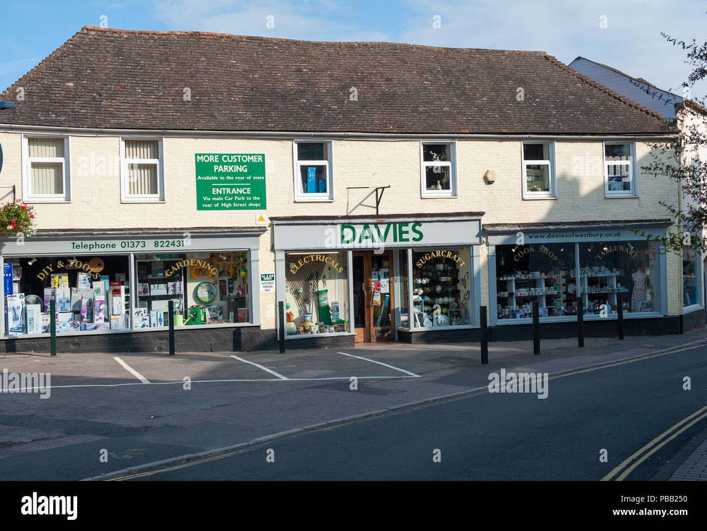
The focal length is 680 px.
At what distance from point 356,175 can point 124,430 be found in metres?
10.9

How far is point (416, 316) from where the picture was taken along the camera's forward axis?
63.5ft

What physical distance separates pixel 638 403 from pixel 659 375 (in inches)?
121

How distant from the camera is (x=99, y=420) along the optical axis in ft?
32.0

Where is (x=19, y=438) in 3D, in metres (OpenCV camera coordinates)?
(-4.28, 2.22, 8.68)

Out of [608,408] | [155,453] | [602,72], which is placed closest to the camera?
[155,453]

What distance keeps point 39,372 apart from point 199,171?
638 centimetres

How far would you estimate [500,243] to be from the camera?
1949 cm

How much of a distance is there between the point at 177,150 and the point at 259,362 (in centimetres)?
587

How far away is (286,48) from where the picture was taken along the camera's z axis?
2088 cm

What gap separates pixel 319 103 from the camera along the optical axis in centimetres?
1895

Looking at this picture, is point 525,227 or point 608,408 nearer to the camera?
point 608,408

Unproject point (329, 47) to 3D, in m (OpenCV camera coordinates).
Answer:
(-0.76, -6.90, 21.42)

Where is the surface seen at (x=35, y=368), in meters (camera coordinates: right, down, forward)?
(-6.55, 2.11, 13.91)

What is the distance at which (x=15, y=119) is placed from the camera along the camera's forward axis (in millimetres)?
15979

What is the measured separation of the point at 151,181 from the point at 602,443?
13.1m

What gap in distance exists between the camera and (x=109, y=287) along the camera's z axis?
16945mm

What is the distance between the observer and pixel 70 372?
1353cm

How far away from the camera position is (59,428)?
9.26 m

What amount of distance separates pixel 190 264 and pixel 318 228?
11.4 feet
